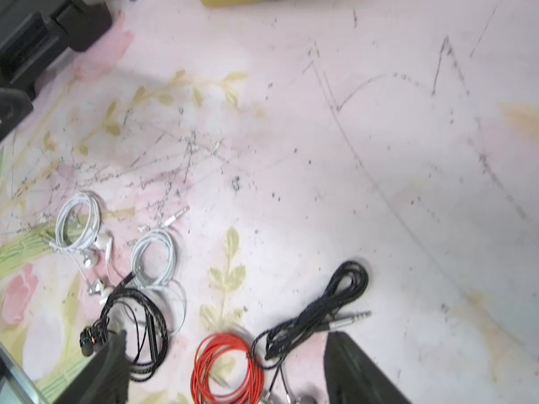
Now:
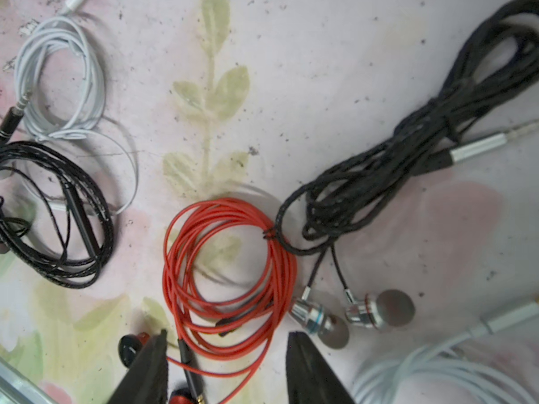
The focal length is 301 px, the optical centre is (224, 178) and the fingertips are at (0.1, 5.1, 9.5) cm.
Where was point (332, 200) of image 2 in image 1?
[279, 340]
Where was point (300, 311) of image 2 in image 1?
out of view
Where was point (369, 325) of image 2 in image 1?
out of view
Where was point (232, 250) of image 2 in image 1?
[231, 365]
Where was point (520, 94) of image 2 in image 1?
[356, 299]
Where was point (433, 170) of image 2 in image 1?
[323, 330]
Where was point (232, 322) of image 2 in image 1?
out of view
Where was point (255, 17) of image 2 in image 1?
[250, 244]
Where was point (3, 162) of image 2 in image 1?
[118, 298]
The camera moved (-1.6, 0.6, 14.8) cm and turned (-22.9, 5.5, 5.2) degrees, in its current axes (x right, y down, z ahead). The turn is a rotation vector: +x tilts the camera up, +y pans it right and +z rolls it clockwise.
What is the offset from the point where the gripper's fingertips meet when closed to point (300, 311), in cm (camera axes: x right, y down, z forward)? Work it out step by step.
Same point in image 1: out of view, so can't triangulate
Depth by eye: about 12.2 cm
Right of the camera: about 3.1 cm
Down from the camera: about 5.0 cm
Offset = (right, down, depth) - fingertips = (3.1, 5.0, 12.2) - (0.1, 5.1, 9.5) = (3.0, -0.1, 2.7) cm
Is that point where the fingertips would close? no
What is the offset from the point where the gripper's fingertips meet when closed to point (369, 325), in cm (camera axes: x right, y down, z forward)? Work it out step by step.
Same point in image 1: out of view, so can't triangulate
Depth by eye: about 11.2 cm
Right of the camera: about 5.4 cm
Down from the camera: about 5.1 cm
Offset = (right, down, depth) - fingertips = (5.4, 5.1, 11.2) - (0.1, 5.1, 9.5) = (5.3, 0.0, 1.7) cm
Is that point where the fingertips would close? no
